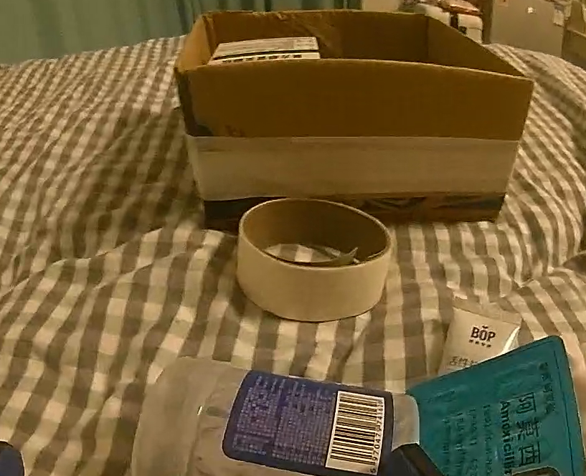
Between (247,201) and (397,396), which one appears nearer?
(397,396)

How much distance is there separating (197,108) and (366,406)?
17.6 centimetres

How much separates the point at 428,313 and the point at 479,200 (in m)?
0.129

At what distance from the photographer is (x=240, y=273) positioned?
0.223m

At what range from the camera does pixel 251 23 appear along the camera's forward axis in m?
0.367

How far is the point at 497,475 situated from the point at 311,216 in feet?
0.602

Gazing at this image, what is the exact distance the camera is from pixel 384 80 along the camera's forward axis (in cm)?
23.0

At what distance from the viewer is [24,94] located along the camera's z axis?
49.7 centimetres

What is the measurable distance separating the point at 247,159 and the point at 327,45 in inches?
7.87

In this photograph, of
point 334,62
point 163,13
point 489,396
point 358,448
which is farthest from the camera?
point 163,13

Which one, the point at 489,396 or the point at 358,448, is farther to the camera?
the point at 489,396

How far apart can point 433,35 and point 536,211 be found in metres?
0.183

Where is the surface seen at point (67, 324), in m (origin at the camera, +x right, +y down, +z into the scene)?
(-0.116, 0.042, 0.203)

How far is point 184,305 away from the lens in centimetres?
21.3

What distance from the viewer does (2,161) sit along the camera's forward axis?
1.149ft

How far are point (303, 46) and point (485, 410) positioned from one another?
0.845 feet

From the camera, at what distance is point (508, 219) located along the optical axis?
305mm

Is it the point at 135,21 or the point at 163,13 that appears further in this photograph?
the point at 163,13

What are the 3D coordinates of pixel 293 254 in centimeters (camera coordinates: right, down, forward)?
(0.0, 1.0, 25.7)

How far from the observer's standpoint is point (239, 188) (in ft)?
0.865

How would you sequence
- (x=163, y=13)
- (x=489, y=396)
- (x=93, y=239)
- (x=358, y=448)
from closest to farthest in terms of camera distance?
(x=358, y=448) < (x=489, y=396) < (x=93, y=239) < (x=163, y=13)

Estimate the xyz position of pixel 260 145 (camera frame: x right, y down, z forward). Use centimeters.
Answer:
(-1.7, -5.3, 24.7)

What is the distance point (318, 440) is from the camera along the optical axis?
0.117 m
